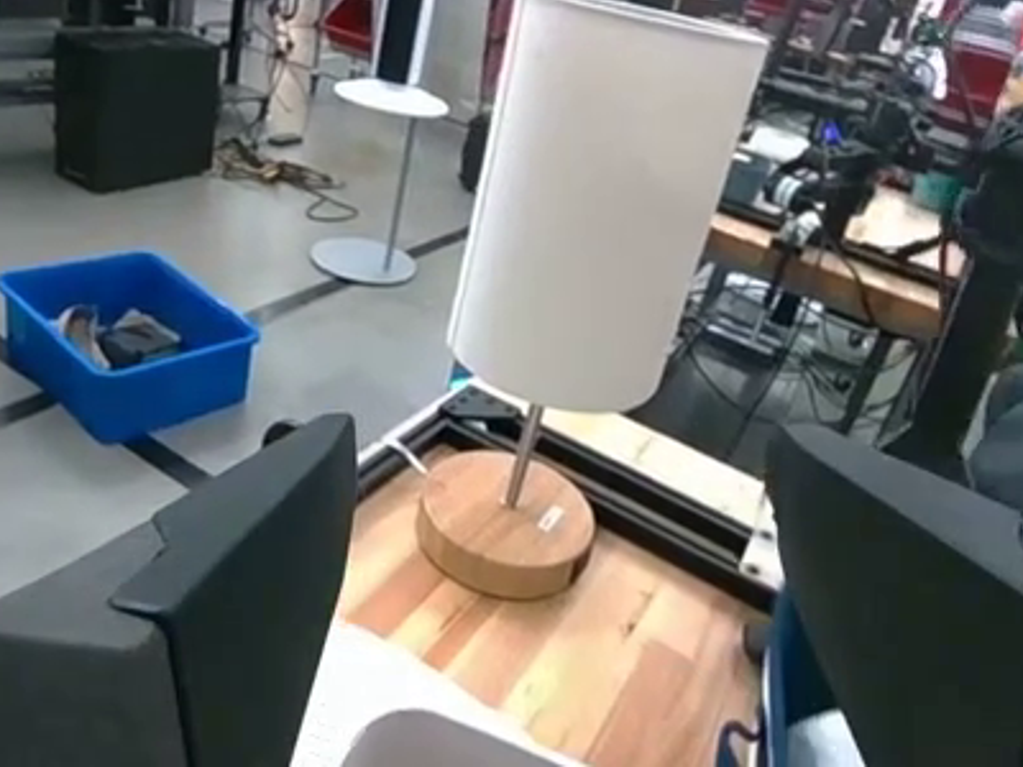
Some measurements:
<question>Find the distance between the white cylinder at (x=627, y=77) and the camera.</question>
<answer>I'd estimate 45.0 cm.</answer>
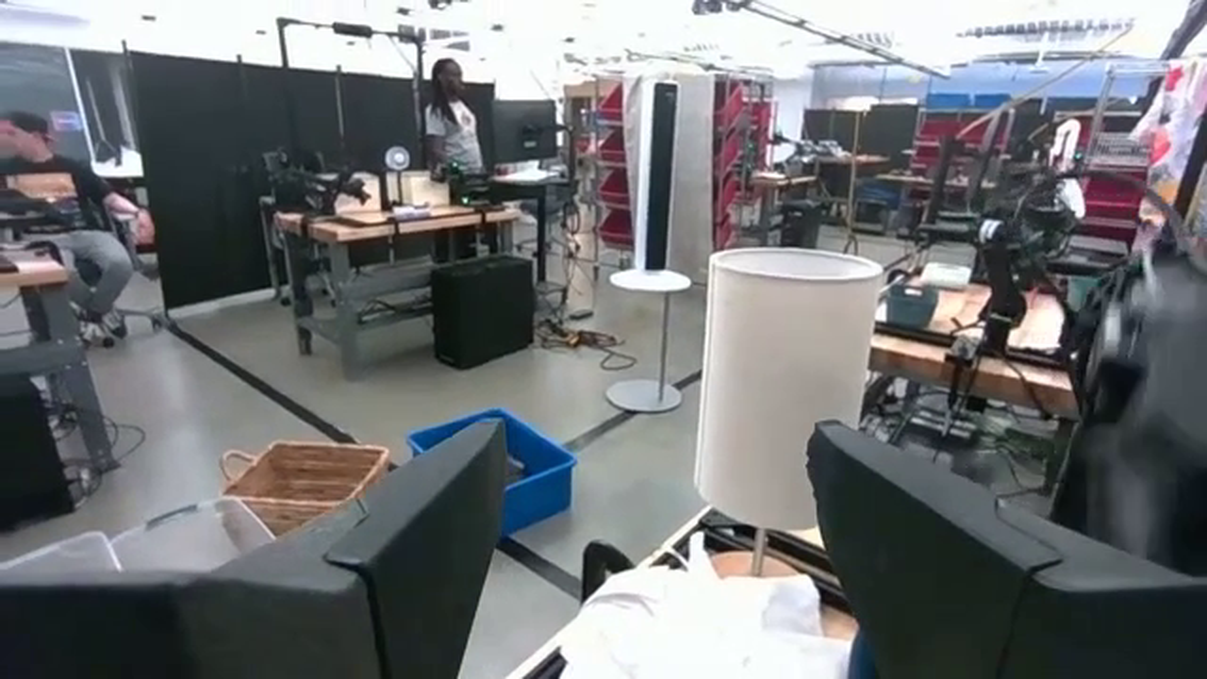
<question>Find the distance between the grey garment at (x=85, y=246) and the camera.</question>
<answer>I'd estimate 341.7 cm.</answer>
